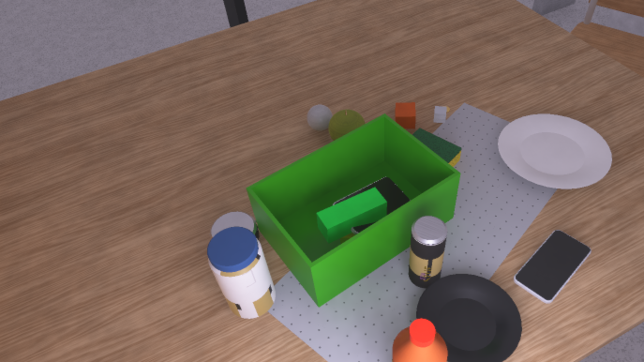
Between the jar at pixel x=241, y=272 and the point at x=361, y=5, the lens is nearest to the jar at pixel x=241, y=272.
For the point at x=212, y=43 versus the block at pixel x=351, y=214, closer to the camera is the block at pixel x=351, y=214.
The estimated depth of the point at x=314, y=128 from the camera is forty-three inches.
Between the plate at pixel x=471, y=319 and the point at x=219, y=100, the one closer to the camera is the plate at pixel x=471, y=319.
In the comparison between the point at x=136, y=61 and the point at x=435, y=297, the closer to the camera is the point at x=435, y=297.
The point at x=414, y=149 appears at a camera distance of thirty-five inches.
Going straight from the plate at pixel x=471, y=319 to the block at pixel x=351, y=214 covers ten inches.
